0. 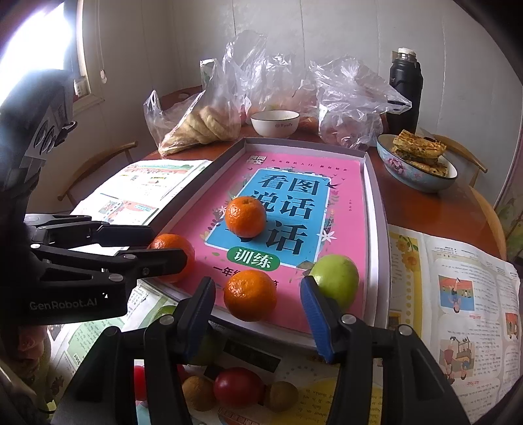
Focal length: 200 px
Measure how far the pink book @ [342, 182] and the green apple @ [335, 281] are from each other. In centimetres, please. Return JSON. {"answer_cm": 19.3}
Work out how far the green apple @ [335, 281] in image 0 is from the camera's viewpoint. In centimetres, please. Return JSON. {"answer_cm": 12.0}
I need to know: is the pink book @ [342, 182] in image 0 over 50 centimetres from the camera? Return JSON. {"answer": false}
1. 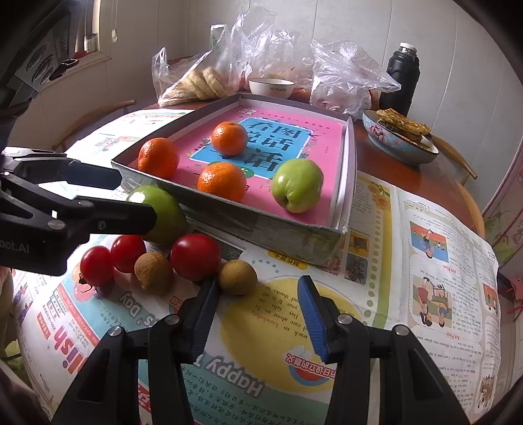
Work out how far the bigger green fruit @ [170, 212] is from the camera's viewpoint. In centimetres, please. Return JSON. {"answer_cm": 12.5}
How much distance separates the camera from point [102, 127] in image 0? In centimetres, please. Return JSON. {"answer_cm": 71.4}
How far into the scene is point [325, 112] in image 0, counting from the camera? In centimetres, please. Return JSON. {"answer_cm": 35.3}
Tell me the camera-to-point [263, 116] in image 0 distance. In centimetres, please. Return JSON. {"answer_cm": 45.0}
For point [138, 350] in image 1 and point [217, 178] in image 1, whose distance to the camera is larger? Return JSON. {"answer": "point [217, 178] in image 1"}
